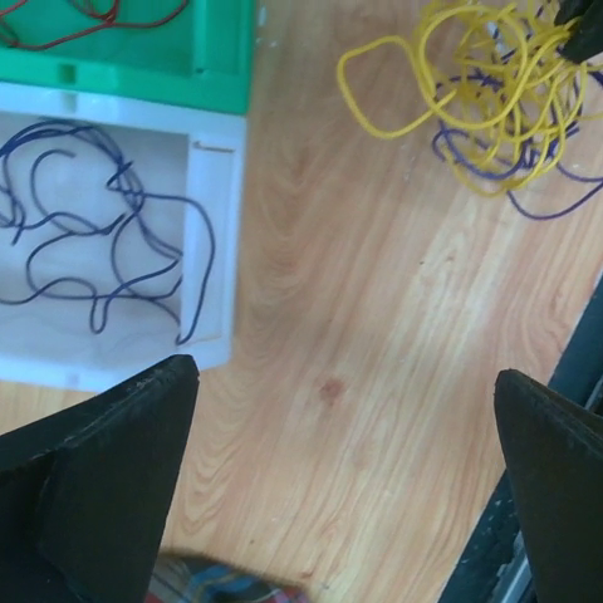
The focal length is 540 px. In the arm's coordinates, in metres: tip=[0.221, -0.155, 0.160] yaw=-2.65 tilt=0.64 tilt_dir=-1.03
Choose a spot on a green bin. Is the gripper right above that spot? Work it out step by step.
Green bin: pixel (224, 64)
Where the gripper would land: (358, 276)
Offset right in the picture: about -0.057 m
Offset up in the picture: about 0.099 m
Picture right, in the arm's axes = (cos(yaw), sin(yaw)) = (cos(-2.65), sin(-2.65)) = (-0.882, -0.472)
Picture up, in the arm's axes = (-sin(yaw), cos(yaw)) = (0.472, -0.882)
Move = offset right * picture right + offset up * picture up = -0.057 * (-0.882, -0.472) + 0.099 * (0.472, -0.882) = (0.097, -0.060) m
New position = tip + move = (0.221, -0.155) + (0.097, -0.060) = (0.318, -0.215) m
Length of the move = sqrt(0.097^2 + (-0.060)^2) = 0.114 m
Lined up (within 0.02 m)? 0.114 >= 0.02, so no
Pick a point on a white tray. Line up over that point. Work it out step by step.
White tray: pixel (211, 269)
Where the gripper would land: (358, 276)
Offset right in the picture: about -0.068 m
Offset up in the picture: about 0.009 m
Picture right, in the arm's axes = (cos(yaw), sin(yaw)) = (cos(-2.65), sin(-2.65)) = (-0.882, -0.472)
Picture up, in the arm's axes = (-sin(yaw), cos(yaw)) = (0.472, -0.882)
Move = offset right * picture right + offset up * picture up = -0.068 * (-0.882, -0.472) + 0.009 * (0.472, -0.882) = (0.064, 0.024) m
New position = tip + move = (0.221, -0.155) + (0.064, 0.024) = (0.285, -0.131) m
Length of the move = sqrt(0.064^2 + 0.024^2) = 0.068 m
Lined up before moving (within 0.02 m)? 0.068 >= 0.02, so no
